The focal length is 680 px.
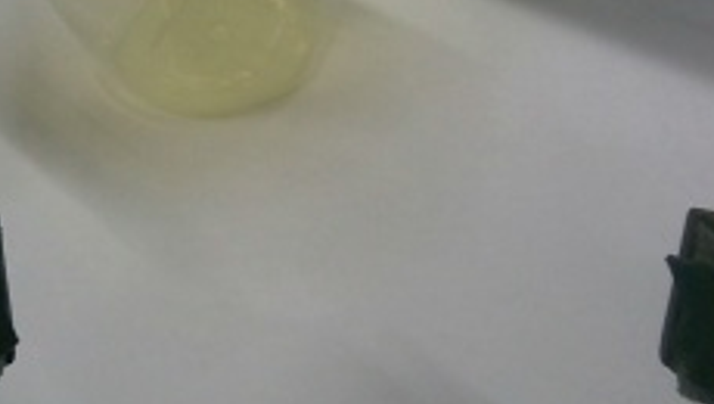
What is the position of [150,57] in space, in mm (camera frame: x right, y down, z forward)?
(-65, -45, 204)

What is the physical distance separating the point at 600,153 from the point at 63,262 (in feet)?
0.451

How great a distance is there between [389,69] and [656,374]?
10.3 cm

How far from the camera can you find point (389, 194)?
6.73 inches

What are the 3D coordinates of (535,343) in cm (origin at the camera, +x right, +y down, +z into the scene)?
(3.7, 3.0, 14.7)

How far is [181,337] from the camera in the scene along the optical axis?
0.490 ft

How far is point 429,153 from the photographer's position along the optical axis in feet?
0.586

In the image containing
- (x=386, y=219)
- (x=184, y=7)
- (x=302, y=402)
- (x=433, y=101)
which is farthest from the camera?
(x=184, y=7)

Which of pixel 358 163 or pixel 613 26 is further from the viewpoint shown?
pixel 613 26

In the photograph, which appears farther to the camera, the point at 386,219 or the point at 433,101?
the point at 433,101

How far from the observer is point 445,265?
15.9cm

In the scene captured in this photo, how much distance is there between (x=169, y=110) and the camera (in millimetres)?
191

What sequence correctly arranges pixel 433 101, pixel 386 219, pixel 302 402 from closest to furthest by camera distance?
pixel 302 402
pixel 386 219
pixel 433 101

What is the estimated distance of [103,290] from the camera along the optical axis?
157 millimetres

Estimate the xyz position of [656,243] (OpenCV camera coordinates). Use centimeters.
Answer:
(6.7, 0.9, 16.1)

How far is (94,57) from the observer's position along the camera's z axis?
0.205 meters

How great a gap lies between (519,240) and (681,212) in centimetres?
3.8

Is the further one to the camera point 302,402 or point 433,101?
point 433,101

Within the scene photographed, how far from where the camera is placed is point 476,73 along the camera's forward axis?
0.640 feet

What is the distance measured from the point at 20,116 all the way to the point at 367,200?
0.109 metres

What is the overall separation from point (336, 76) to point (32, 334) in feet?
0.351

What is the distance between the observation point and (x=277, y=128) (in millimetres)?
185

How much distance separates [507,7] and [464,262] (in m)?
0.092
